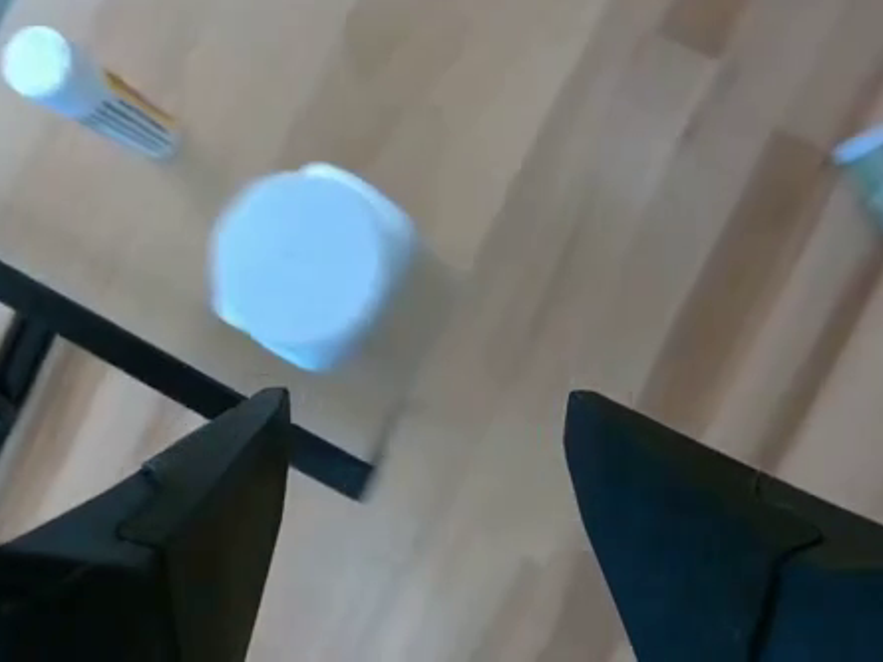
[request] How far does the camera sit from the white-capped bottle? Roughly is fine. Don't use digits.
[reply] fourteen centimetres
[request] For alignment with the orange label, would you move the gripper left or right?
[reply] left
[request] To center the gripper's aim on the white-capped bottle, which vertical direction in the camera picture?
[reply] up
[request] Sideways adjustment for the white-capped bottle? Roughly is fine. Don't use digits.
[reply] left: three centimetres
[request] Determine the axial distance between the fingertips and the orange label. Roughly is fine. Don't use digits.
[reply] eight centimetres
